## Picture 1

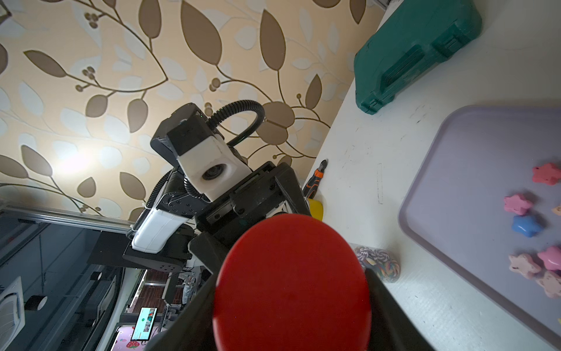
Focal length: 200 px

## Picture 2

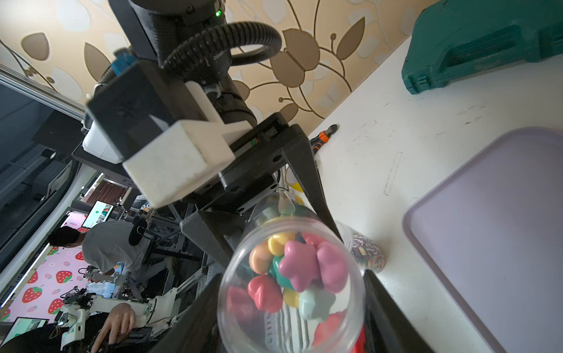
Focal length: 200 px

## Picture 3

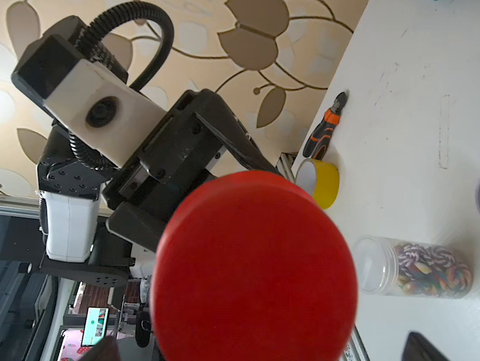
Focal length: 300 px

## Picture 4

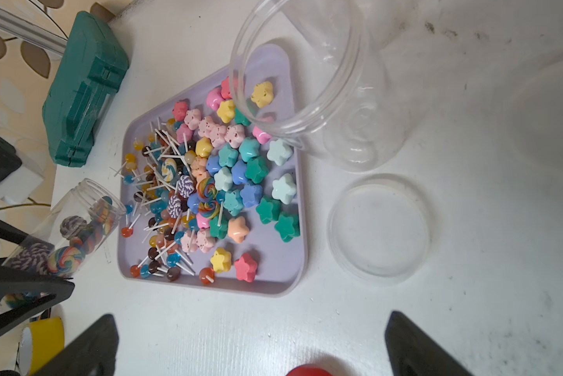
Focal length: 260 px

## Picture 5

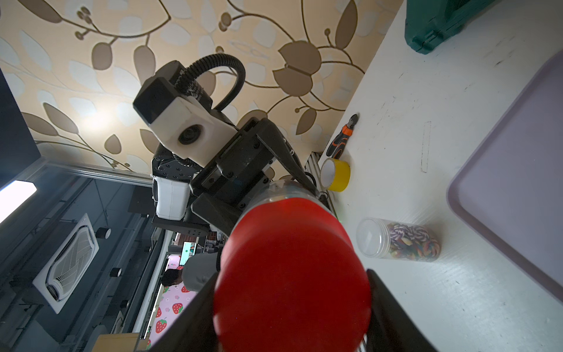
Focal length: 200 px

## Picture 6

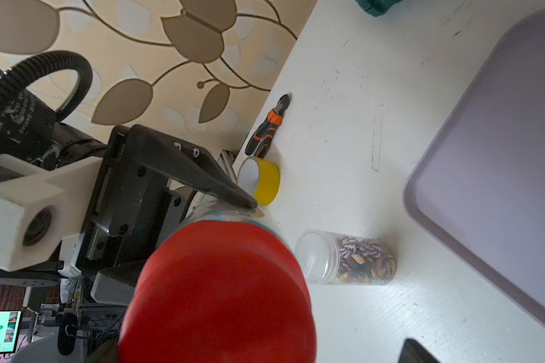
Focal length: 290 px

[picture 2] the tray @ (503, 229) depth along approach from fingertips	13 centimeters
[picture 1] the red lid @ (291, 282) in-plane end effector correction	0 centimeters right, 1 centimeter up
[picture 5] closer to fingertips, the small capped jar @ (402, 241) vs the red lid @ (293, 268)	the red lid
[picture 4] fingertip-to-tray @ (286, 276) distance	14 centimeters
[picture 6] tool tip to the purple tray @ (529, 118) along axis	21 centimeters
